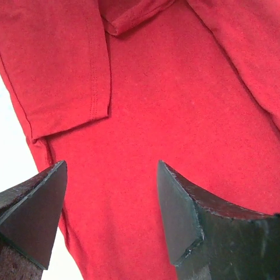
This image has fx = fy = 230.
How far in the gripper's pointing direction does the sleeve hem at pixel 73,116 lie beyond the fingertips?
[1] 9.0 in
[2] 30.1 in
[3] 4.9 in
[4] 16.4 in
[3] 4.9 in
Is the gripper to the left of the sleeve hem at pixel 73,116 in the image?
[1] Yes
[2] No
[2] No
